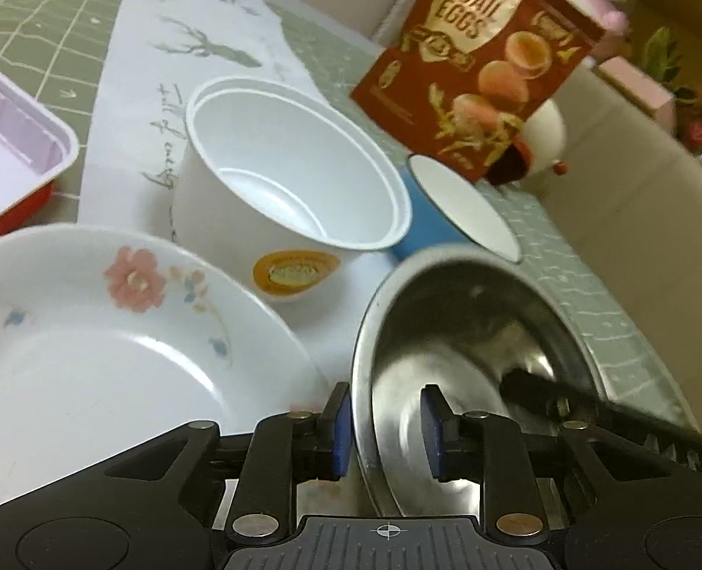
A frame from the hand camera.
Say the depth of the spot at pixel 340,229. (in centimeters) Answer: I'd estimate 31.0 centimeters.
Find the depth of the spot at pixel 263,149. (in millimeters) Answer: That's 305 millimeters.
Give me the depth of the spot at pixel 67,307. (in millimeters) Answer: I'd say 170 millimeters.
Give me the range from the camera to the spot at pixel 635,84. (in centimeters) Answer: Around 79.1 centimeters.
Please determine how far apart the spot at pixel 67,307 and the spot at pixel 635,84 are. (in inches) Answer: Best guess: 43.0 inches.
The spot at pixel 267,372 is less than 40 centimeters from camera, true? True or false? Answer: True.
